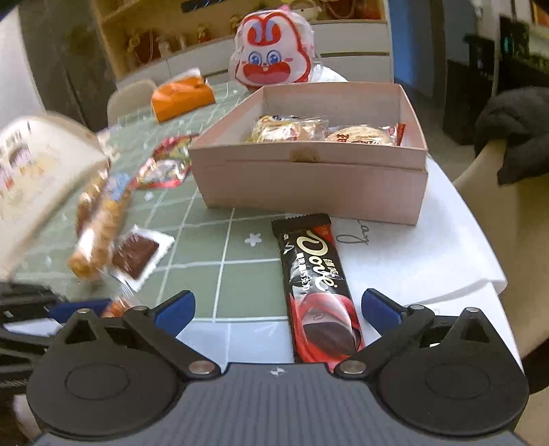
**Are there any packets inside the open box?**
Yes, there are.

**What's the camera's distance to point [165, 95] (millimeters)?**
The depth is 524 mm.

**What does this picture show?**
A black gripper reaches over a table towards a dark brown and red packet, with an open box holding packets behind it and more small items scattered to the left.

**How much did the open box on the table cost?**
The photo can't tell us what the box cost.

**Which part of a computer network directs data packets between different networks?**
A router

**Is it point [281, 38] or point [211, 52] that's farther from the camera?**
That would be point [211, 52].

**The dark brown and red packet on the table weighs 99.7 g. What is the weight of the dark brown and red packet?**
99.7 g

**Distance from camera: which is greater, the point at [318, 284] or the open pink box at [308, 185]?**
The open pink box sits farther back.

